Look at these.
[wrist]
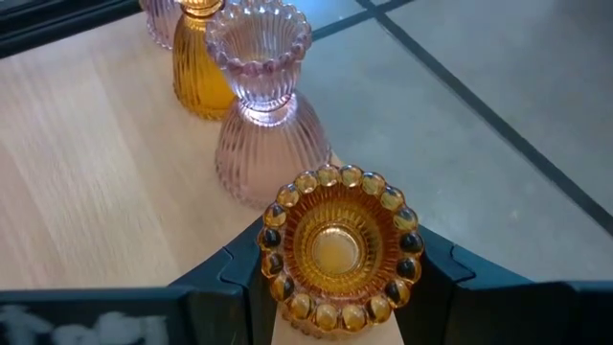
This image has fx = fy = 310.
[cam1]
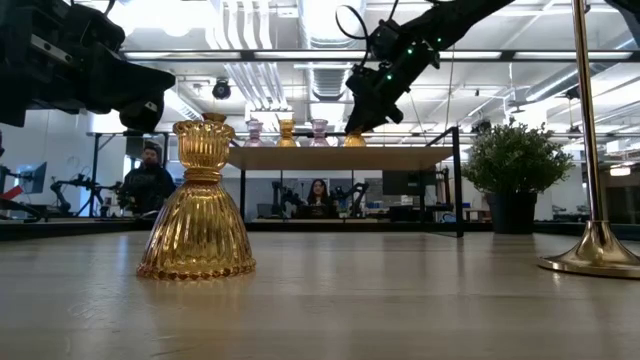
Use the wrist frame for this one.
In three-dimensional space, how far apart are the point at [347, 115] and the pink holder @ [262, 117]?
Around 134.0 cm.
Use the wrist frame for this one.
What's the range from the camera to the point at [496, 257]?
I'd say 114.5 cm.
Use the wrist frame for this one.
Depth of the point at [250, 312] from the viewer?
I'd say 6.2 cm.
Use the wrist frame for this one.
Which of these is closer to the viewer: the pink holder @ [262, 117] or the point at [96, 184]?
It's the pink holder @ [262, 117].
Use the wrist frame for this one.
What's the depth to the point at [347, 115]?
Depth: 144.1 cm.
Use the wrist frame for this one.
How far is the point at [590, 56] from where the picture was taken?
Approximately 162.1 cm.
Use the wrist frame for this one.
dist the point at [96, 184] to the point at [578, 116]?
About 191.8 cm.
